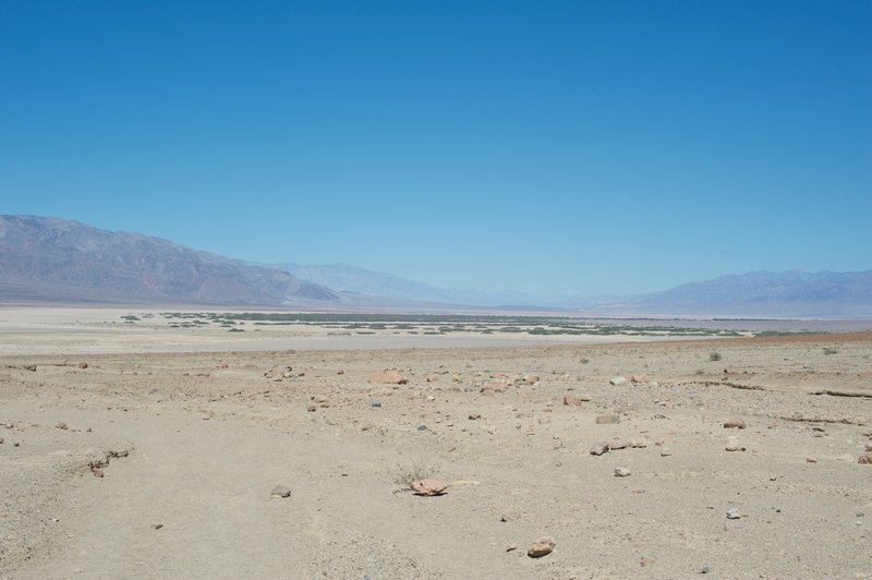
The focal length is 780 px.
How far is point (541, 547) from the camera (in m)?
7.49
